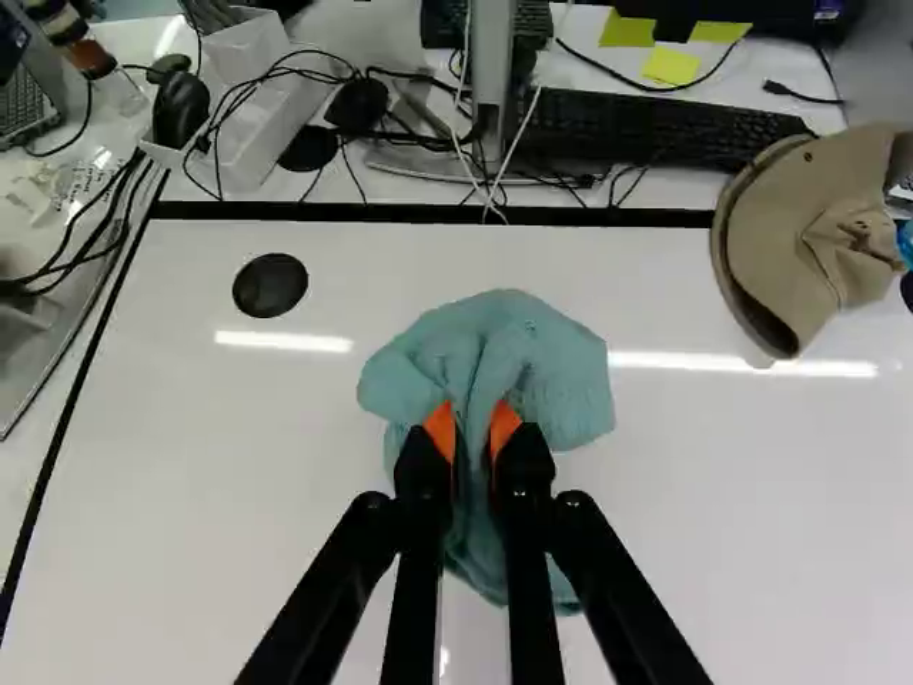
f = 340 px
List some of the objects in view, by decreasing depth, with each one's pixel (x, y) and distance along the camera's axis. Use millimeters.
- yellow sticky note: [668, 66], 532 mm
- black round disc: [311, 147], 472 mm
- black computer mouse: [360, 104], 466 mm
- black keyboard: [567, 124], 452 mm
- black computer mouse: [181, 104], 411 mm
- yellow sticky note: [618, 32], 410 mm
- black round disc: [271, 284], 405 mm
- beige hat: [806, 233], 402 mm
- yellow sticky note: [712, 32], 384 mm

